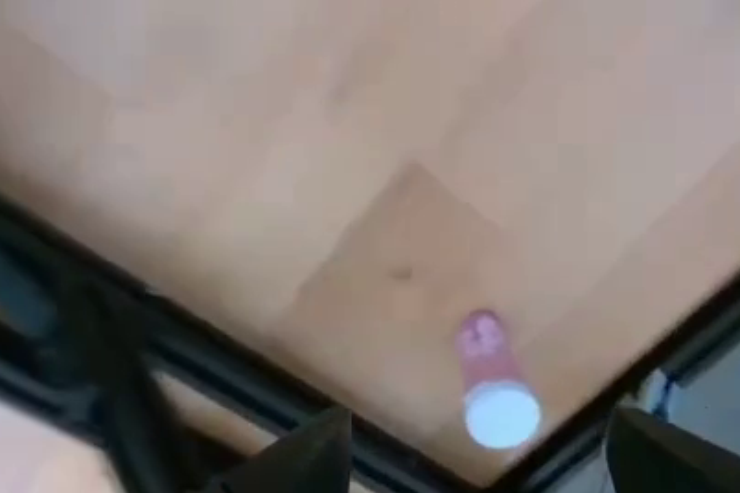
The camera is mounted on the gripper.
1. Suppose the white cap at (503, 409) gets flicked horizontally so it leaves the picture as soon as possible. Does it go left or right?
right
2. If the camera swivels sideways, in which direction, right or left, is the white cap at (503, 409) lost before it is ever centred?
left
